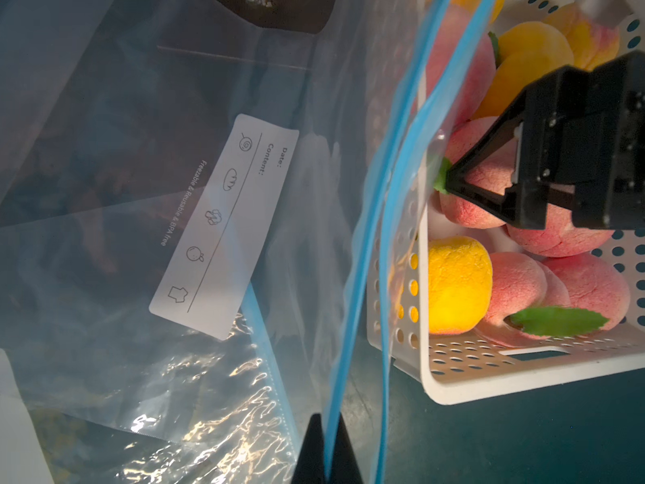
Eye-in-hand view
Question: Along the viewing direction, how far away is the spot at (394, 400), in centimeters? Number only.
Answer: 21.7

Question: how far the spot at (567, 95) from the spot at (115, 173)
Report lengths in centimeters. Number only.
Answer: 23.7

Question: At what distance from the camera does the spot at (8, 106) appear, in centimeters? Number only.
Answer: 15.7

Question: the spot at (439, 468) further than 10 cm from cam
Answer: yes

